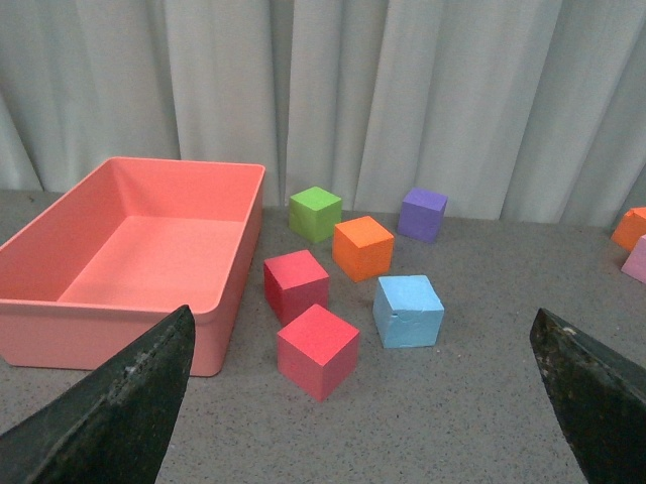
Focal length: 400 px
[INFO] nearest pick (the point at [492, 357], the point at [586, 39]): the point at [492, 357]
[INFO] deeper of the point at [283, 292] and the point at [502, 246]: the point at [502, 246]
[INFO] spatial distance the point at [492, 357] to the point at [436, 265]: 17.9 cm
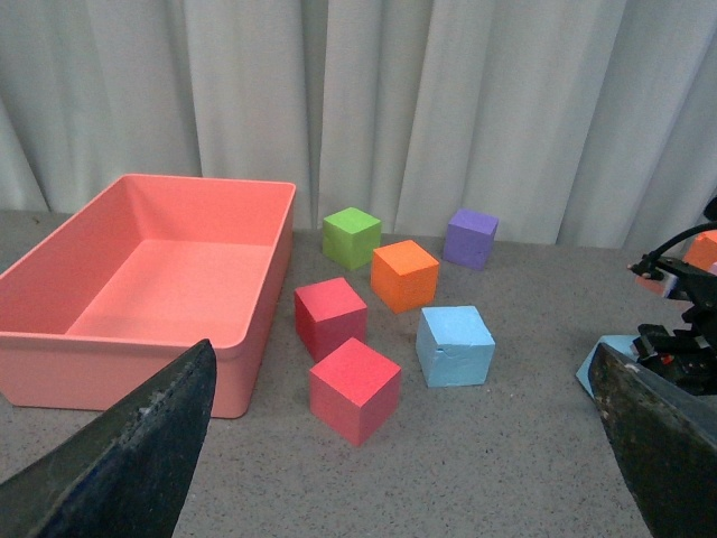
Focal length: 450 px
[INFO] nearest pick (the point at [139, 473], the point at [549, 508]): the point at [139, 473]
[INFO] deeper of the point at [269, 45] and the point at [203, 470]: the point at [269, 45]
[INFO] spatial distance the point at [641, 46] to the point at [139, 473]: 72.6 cm
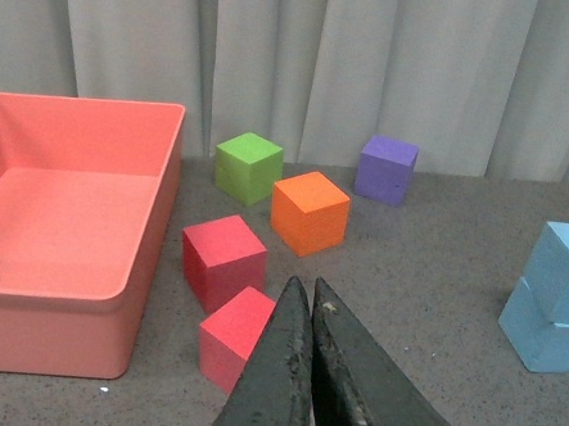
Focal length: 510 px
[INFO] nearest pick (the point at [71, 245], the point at [320, 395]): the point at [320, 395]
[INFO] deeper of the point at [135, 402] and the point at [177, 86]: the point at [177, 86]
[INFO] spatial distance the point at [320, 395] to the point at [135, 402]: 34.6 cm
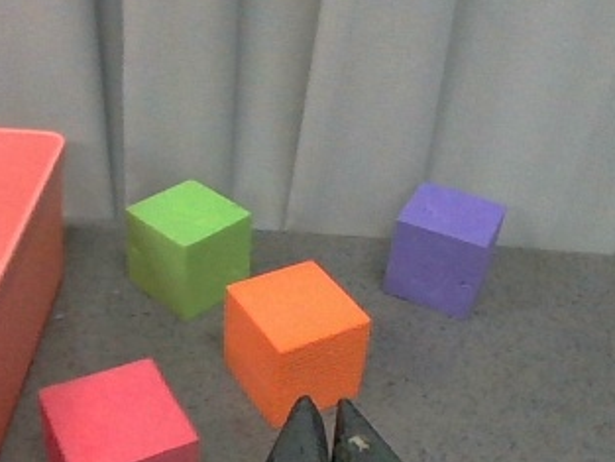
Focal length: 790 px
[INFO] nearest pick (the point at [570, 168], the point at [166, 362]): the point at [166, 362]
[INFO] spatial distance the point at [338, 120] to the point at [570, 168]: 17.4 cm
